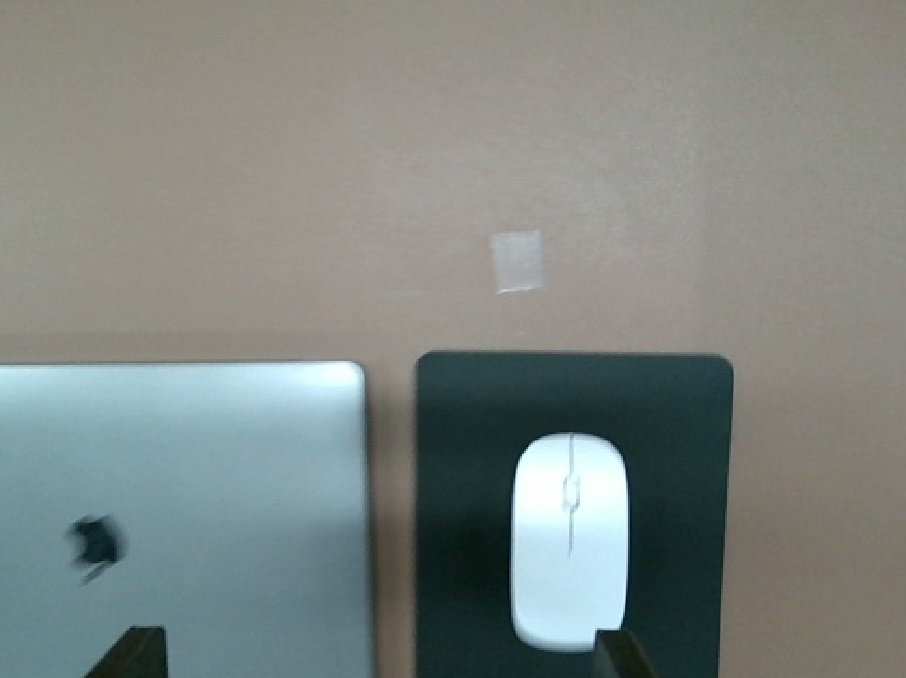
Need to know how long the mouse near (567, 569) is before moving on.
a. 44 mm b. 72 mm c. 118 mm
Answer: c
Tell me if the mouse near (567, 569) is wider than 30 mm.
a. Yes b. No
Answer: a
